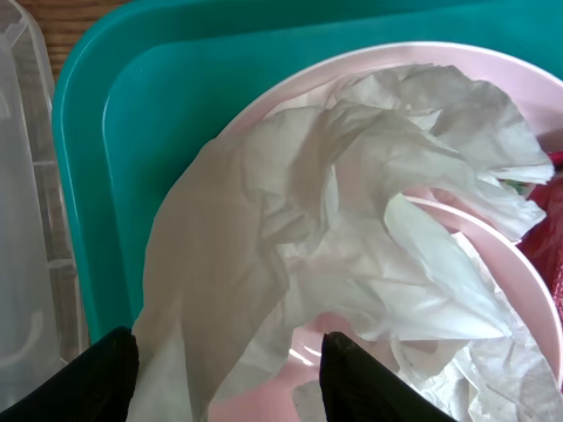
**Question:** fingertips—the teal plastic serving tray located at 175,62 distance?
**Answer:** 11.8 cm

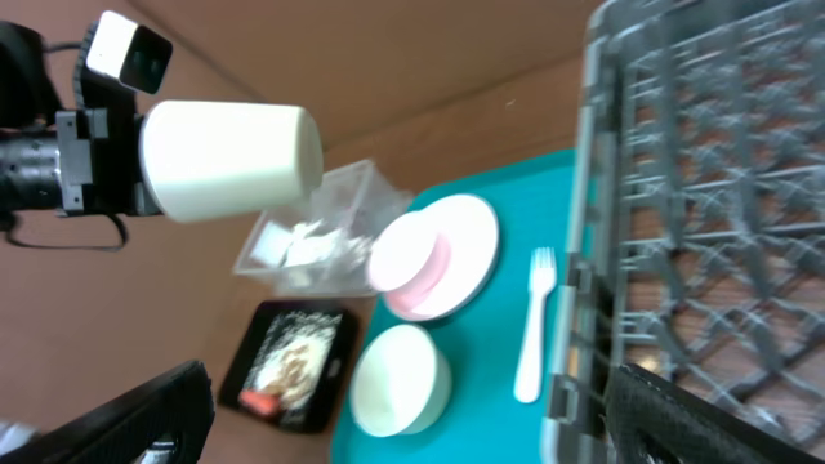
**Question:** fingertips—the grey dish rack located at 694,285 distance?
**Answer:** 33.9 cm

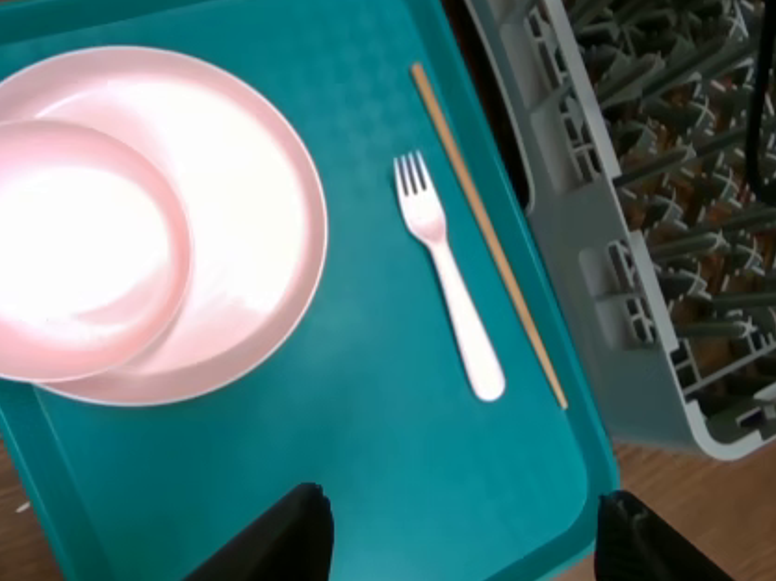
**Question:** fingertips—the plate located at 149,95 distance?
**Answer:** 32.0 cm

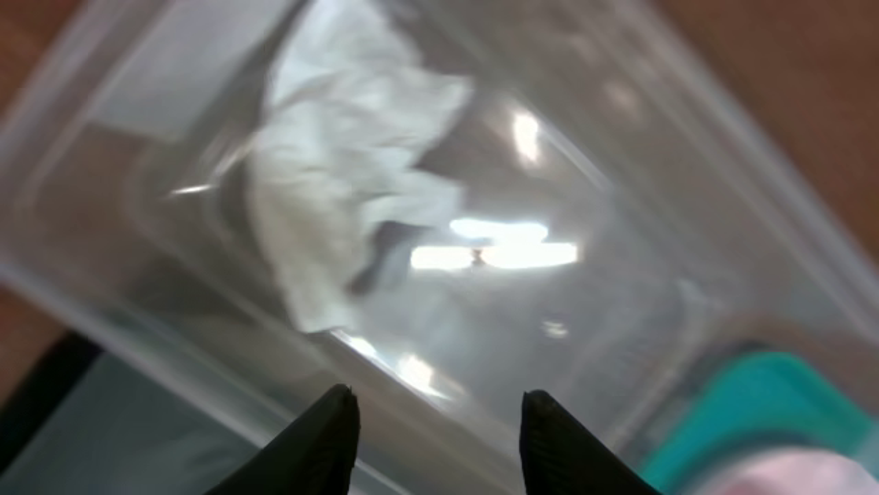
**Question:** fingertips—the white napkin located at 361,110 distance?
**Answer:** 13.7 cm

